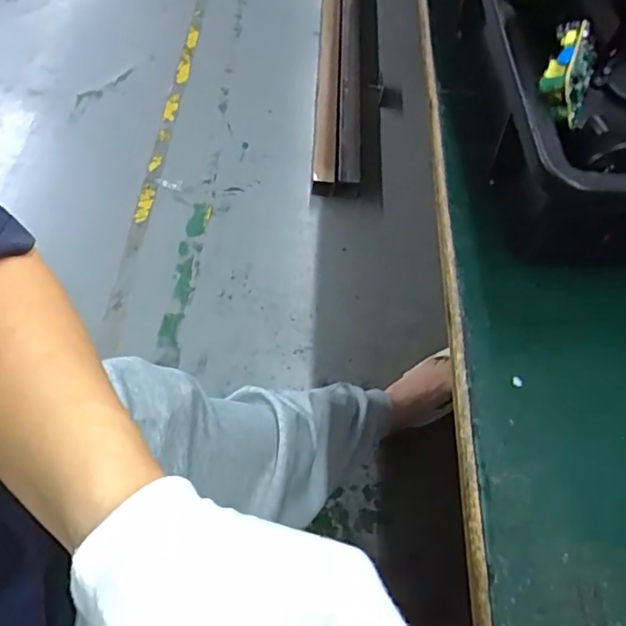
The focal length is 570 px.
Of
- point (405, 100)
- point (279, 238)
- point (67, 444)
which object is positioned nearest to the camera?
point (67, 444)

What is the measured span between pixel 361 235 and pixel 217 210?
1.052 feet

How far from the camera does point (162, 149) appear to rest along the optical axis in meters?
1.335

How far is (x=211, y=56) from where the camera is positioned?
1472 millimetres

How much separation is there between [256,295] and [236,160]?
36.1cm

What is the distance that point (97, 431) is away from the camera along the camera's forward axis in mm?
217

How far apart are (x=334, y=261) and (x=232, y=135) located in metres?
0.406

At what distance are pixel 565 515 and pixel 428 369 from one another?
2.505 ft

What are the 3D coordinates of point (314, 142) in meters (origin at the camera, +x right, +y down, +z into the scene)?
(0.003, -0.408, 1.363)

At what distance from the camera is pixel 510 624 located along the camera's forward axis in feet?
0.758

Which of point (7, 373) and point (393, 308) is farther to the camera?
point (393, 308)

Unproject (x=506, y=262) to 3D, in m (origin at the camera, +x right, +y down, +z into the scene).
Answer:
(0.115, -0.030, 0.338)

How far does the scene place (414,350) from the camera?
1.087 metres

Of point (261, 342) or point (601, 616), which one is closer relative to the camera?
point (601, 616)

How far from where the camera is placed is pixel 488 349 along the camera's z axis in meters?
0.304

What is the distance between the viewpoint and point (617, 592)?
0.242 metres

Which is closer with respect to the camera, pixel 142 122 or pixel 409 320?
pixel 409 320

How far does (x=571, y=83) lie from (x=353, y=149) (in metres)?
1.246

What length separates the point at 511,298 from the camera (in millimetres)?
324

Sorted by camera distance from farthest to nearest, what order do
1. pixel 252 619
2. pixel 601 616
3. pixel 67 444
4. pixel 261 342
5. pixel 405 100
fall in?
pixel 405 100, pixel 261 342, pixel 601 616, pixel 67 444, pixel 252 619

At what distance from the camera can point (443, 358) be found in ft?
3.370

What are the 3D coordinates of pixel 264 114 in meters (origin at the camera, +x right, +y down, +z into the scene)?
(-0.116, -0.480, 1.371)

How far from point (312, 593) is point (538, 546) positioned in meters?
0.129
